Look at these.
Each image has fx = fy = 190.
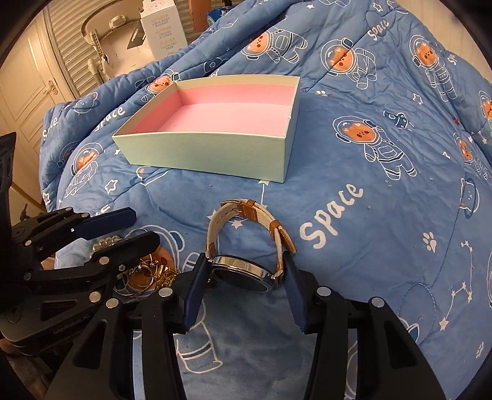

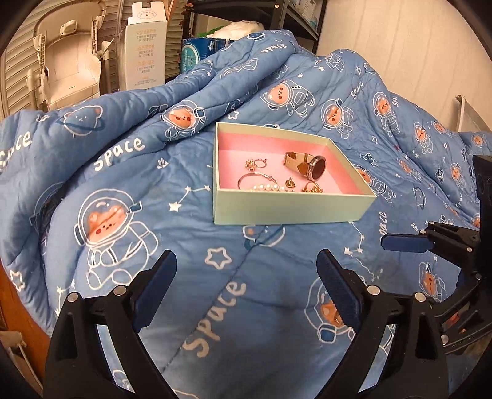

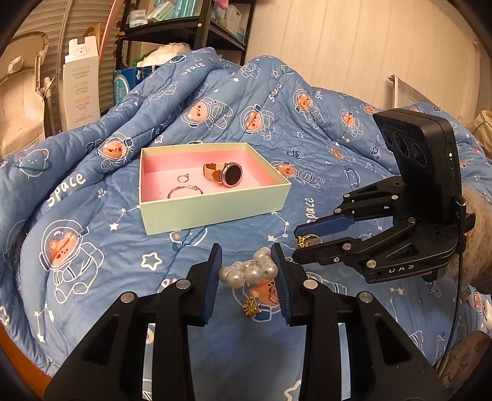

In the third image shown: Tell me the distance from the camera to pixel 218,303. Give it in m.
~0.154 meters.
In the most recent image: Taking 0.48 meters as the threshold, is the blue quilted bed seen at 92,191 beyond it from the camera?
No.
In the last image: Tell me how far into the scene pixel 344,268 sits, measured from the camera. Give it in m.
~0.207 meters.
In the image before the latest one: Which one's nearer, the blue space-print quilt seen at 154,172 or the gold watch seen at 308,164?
The blue space-print quilt.
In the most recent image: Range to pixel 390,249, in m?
~0.102 meters.
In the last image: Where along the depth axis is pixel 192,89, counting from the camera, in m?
~0.385 meters.
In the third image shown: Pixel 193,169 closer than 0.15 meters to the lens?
No.
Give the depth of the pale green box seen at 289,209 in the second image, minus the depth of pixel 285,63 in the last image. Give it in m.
-0.929 meters.
